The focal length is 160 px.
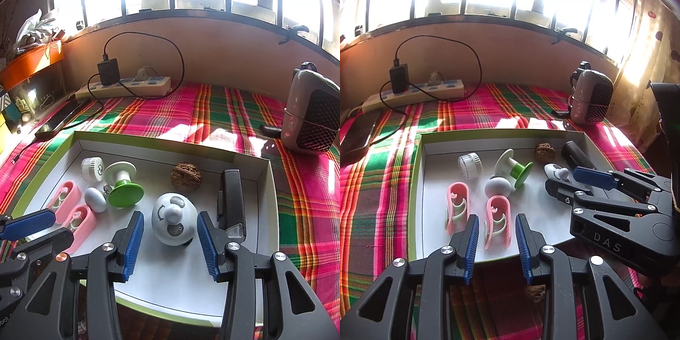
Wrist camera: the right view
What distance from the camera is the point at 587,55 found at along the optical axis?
43.9cm

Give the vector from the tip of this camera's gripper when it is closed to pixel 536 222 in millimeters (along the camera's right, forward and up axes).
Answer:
(39, 30, -12)

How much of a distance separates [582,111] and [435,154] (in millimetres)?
295

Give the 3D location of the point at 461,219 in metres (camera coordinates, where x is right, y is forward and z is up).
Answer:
(-0.041, 0.130, -0.043)

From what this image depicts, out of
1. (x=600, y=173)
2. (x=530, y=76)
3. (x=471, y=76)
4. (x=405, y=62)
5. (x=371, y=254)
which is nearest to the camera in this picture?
(x=371, y=254)

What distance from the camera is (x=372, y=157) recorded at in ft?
0.56

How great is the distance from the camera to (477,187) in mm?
173

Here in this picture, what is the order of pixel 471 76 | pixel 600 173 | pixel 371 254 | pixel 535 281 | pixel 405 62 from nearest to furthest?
pixel 535 281, pixel 371 254, pixel 600 173, pixel 405 62, pixel 471 76

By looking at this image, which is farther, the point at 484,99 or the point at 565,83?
the point at 565,83

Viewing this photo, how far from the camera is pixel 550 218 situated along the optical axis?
16.4cm

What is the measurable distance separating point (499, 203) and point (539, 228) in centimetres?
4.8

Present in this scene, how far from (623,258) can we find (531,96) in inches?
16.71

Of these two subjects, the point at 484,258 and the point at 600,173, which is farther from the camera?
the point at 600,173

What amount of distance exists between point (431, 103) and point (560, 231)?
0.34 m

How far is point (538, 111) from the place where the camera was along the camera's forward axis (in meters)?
0.34

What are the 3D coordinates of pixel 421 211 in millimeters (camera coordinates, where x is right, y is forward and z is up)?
(-85, 136, -40)

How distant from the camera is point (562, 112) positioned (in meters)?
0.35

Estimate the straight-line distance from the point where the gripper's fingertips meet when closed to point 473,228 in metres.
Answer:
0.03

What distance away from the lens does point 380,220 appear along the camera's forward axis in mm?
121

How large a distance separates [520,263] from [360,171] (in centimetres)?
23.2

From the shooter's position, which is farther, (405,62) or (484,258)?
(405,62)

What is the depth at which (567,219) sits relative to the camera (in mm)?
167

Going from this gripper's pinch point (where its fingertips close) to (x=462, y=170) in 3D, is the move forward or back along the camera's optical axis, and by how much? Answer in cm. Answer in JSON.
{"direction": "forward", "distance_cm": 3.8}

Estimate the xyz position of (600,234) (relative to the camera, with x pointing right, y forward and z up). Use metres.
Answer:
(0.055, 0.080, -0.037)

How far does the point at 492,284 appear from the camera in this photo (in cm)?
11.0

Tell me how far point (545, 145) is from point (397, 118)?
276 mm

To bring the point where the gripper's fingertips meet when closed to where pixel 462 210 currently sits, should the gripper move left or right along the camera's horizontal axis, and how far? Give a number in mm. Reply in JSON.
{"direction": "left", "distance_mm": 31}
